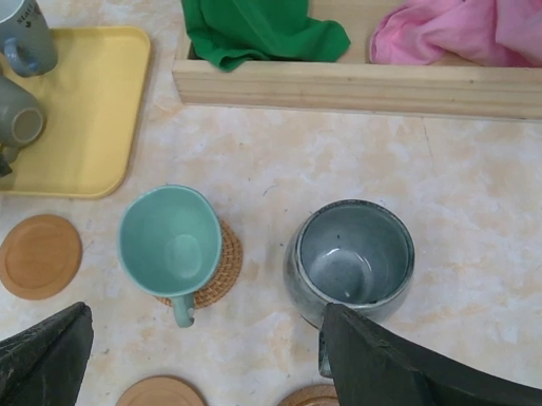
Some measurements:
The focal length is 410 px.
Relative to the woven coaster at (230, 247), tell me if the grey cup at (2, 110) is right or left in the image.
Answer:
left
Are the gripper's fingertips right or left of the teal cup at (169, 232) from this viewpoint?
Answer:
right
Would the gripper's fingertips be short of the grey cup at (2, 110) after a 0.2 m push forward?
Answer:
yep
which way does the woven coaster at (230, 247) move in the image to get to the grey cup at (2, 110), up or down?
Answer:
up
